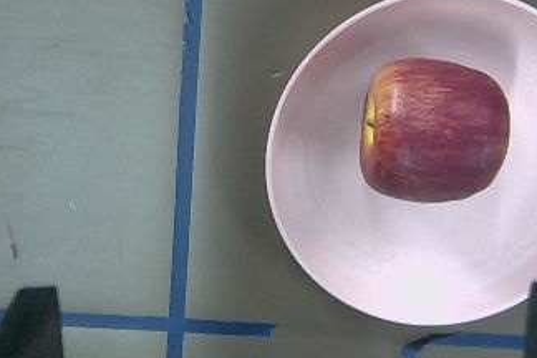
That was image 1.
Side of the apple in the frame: right.
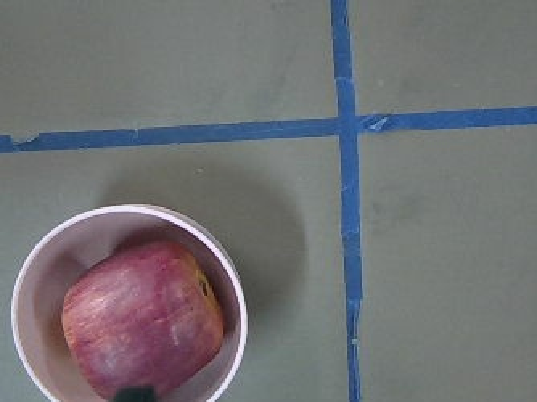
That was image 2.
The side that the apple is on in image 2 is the left.
